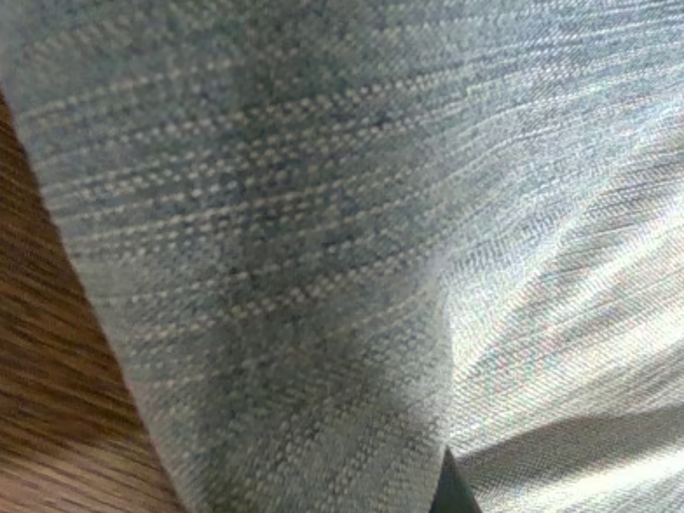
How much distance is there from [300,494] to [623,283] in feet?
0.391

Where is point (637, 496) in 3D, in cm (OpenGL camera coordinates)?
(8.9, -7.2, -16.7)

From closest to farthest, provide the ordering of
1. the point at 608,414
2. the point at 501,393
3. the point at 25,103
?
the point at 25,103 < the point at 501,393 < the point at 608,414

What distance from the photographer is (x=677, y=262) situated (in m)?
0.165

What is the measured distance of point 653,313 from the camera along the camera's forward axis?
16.1cm

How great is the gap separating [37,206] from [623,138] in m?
0.138

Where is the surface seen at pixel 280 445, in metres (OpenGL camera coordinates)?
(-0.009, -0.027, -0.081)

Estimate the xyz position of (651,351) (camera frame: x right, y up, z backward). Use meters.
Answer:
(0.091, -0.028, -0.164)

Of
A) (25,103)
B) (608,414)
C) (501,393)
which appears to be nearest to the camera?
(25,103)

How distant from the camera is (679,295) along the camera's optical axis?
16.7cm

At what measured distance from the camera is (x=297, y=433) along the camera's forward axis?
8.3cm

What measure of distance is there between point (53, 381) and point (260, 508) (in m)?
0.040

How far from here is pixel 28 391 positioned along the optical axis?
8.8 centimetres

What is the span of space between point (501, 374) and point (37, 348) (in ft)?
0.325

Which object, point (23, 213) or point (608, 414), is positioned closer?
point (23, 213)

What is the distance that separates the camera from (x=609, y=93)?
0.142 m

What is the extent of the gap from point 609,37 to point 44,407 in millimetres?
145

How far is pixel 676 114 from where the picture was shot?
158 mm

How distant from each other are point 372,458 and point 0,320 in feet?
0.192

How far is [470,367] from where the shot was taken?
0.130 m

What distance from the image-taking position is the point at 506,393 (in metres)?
0.138

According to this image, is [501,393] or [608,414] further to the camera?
[608,414]

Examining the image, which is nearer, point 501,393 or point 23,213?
point 23,213
